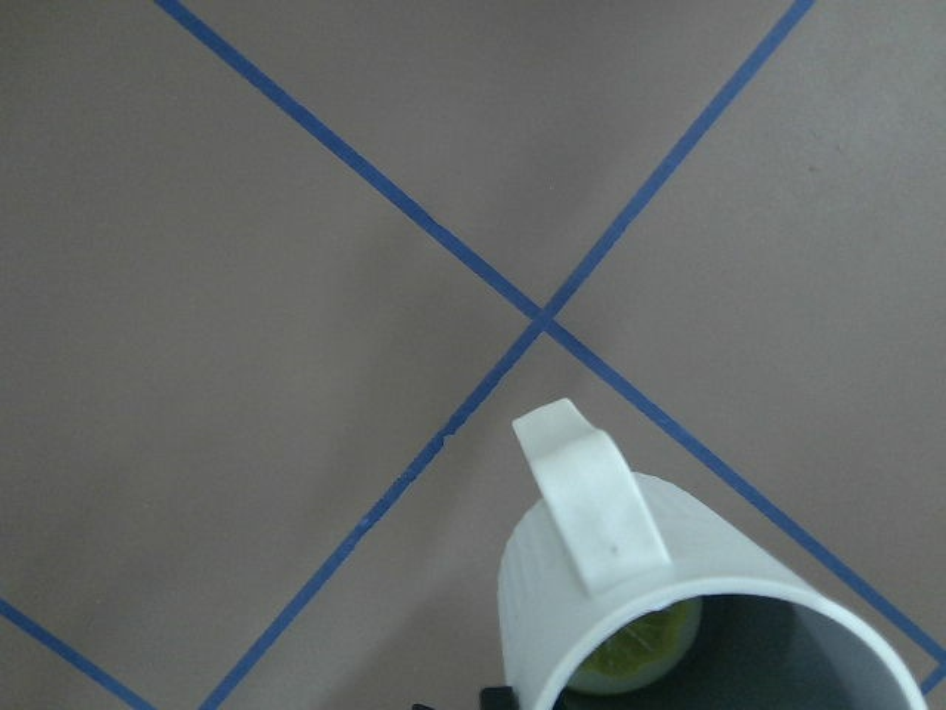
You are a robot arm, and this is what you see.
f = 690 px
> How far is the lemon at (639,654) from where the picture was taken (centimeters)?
Approximately 22.4 centimeters
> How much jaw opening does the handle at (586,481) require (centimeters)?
Approximately 2.0 centimeters
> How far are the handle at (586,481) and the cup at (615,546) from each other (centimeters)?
Approximately 1.5 centimeters
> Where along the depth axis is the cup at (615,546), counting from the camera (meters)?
Approximately 0.148 meters
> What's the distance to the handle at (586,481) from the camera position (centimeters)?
Approximately 15.5 centimeters
